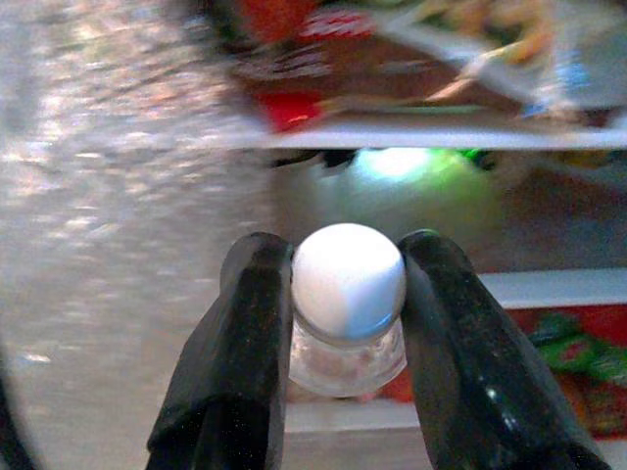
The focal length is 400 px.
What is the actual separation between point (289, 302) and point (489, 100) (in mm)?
170

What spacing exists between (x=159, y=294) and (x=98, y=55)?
0.316 ft

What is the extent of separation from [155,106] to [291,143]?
66mm

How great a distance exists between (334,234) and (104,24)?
119 mm

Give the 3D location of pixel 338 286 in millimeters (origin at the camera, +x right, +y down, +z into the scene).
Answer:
(5, 11, 83)

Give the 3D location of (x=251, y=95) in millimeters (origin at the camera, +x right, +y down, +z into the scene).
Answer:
(-32, -67, 195)

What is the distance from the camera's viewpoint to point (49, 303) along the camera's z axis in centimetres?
14.6

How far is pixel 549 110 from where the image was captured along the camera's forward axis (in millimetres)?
190

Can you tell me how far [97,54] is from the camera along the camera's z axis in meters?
0.141

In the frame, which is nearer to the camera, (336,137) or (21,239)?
(21,239)

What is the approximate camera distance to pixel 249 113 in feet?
0.637

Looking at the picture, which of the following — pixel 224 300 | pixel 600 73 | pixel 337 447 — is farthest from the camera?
pixel 337 447

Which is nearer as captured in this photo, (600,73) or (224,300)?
(224,300)

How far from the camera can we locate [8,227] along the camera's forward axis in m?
0.130

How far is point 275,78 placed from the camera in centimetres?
19.9

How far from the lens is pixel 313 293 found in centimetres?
8.4

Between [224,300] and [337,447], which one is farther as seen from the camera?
[337,447]

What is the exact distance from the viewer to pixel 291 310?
0.077 metres

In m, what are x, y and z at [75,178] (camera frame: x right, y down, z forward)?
(-0.088, -0.020, 0.145)

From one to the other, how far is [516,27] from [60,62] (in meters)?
0.205

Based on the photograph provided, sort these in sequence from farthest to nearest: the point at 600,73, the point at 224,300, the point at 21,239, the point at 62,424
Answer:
the point at 600,73
the point at 62,424
the point at 21,239
the point at 224,300

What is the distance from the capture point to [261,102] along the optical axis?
0.195 meters
